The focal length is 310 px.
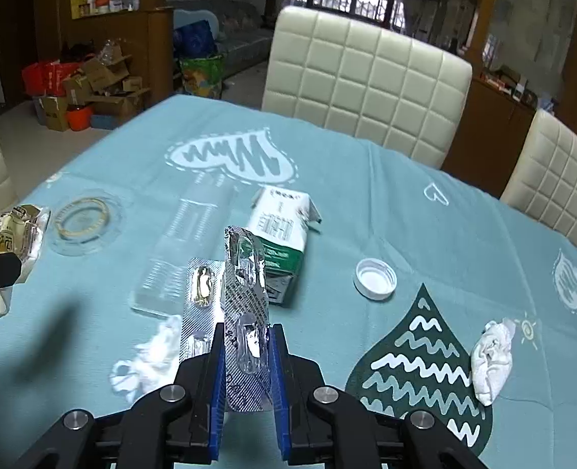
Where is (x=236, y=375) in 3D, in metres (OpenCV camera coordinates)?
(-0.017, 0.048, 0.098)

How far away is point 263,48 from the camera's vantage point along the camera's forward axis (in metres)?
3.585

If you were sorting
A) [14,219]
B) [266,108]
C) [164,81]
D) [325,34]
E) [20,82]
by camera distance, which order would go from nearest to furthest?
1. [14,219]
2. [325,34]
3. [266,108]
4. [164,81]
5. [20,82]

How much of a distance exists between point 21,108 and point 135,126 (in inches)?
127.84

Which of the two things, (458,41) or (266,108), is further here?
(458,41)

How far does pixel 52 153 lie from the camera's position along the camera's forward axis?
1614 mm

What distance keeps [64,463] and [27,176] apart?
2116mm

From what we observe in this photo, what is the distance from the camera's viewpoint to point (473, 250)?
352 millimetres

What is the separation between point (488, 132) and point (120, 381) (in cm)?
204.7

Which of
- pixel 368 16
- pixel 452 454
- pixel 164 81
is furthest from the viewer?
pixel 368 16

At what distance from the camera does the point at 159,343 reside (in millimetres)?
173

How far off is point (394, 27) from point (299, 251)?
229.54 inches

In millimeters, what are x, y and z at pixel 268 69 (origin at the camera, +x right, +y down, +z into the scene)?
(-29, -327, 562)

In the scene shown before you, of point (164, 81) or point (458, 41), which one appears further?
point (458, 41)

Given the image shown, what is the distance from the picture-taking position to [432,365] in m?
0.225

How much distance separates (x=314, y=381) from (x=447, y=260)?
30.0cm

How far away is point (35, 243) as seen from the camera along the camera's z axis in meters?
0.140

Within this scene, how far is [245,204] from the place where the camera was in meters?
0.323

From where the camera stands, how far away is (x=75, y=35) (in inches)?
63.90

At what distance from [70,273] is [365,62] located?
1.896 ft

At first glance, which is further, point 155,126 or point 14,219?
point 155,126

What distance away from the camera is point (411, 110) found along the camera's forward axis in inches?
21.37

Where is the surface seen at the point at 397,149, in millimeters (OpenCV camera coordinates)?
(222, -172, 593)
